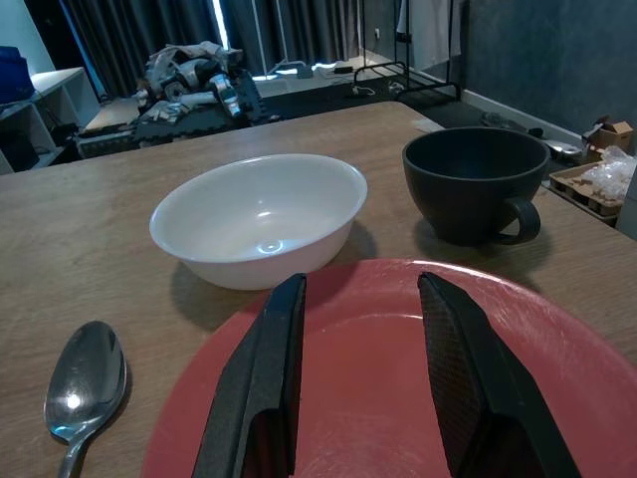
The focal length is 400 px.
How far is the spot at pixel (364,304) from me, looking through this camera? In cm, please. 24.8 centimetres
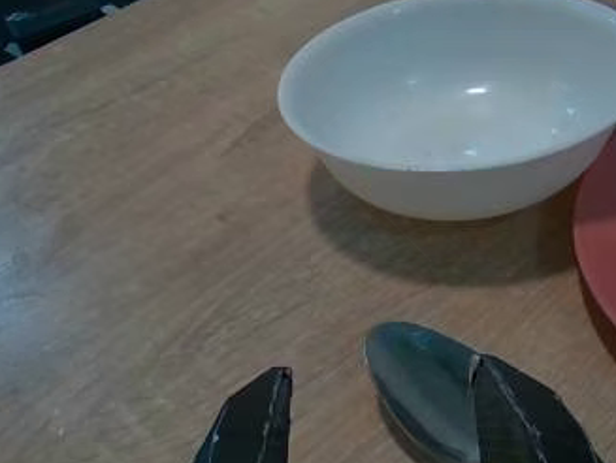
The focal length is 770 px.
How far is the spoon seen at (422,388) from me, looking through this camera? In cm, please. 24.6 centimetres
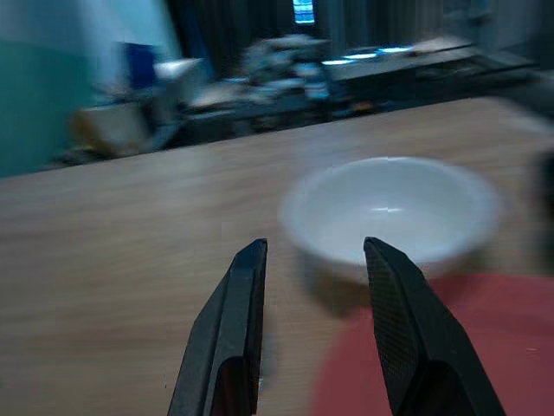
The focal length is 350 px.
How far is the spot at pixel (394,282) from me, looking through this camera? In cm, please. 8.4 centimetres
